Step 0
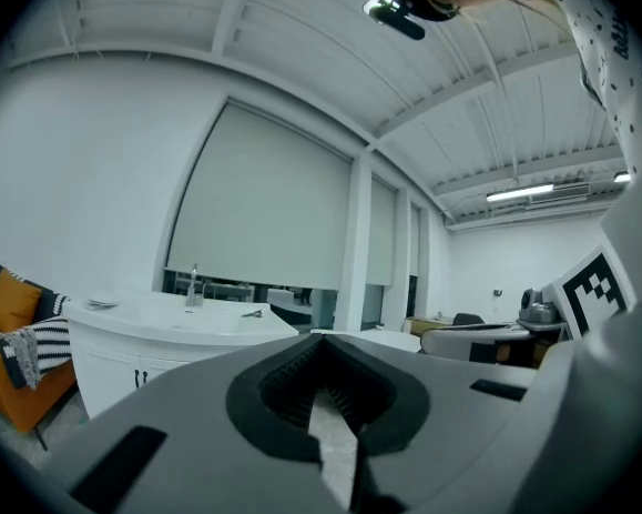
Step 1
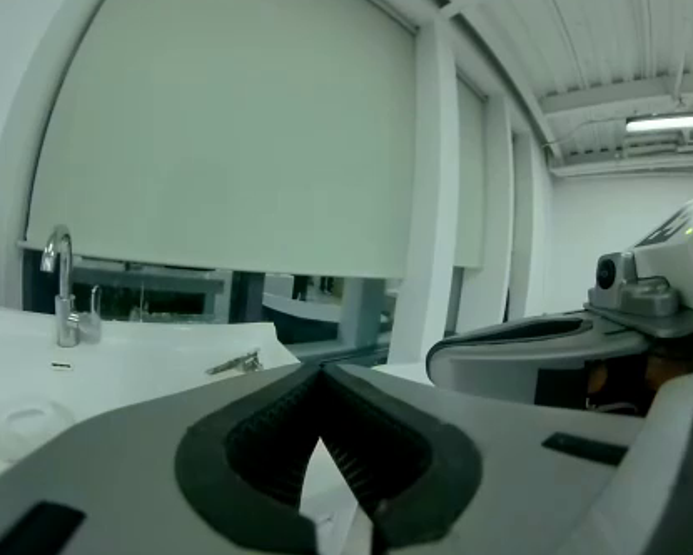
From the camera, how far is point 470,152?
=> around 168 cm
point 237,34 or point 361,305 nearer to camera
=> point 237,34
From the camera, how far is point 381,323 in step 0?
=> around 229 cm
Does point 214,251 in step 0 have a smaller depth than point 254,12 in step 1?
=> no
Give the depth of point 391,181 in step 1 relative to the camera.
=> around 116 cm
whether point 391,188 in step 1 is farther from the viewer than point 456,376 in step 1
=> yes
